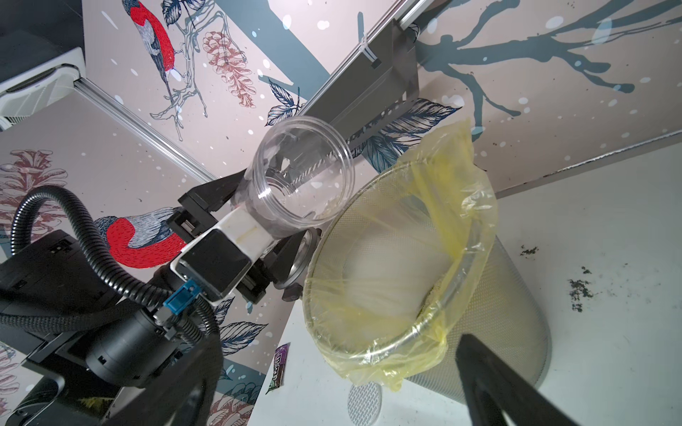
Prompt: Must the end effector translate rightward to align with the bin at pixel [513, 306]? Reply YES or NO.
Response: YES.

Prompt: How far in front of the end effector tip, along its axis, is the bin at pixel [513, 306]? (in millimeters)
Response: 143 mm.

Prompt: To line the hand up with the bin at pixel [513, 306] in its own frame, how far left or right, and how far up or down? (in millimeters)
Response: 203 mm right and 132 mm down.

